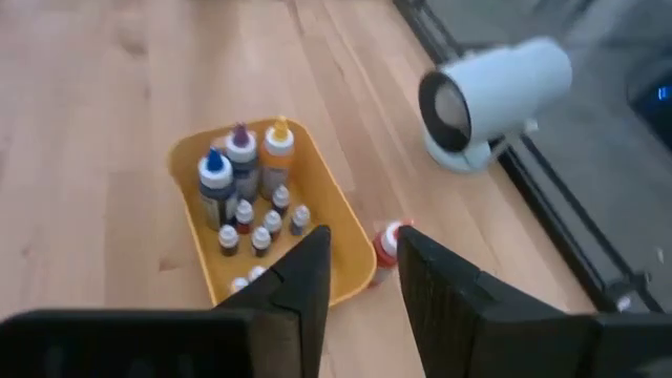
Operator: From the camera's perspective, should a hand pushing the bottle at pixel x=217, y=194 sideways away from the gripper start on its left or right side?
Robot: right
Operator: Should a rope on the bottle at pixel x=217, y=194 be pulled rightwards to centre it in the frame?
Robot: yes
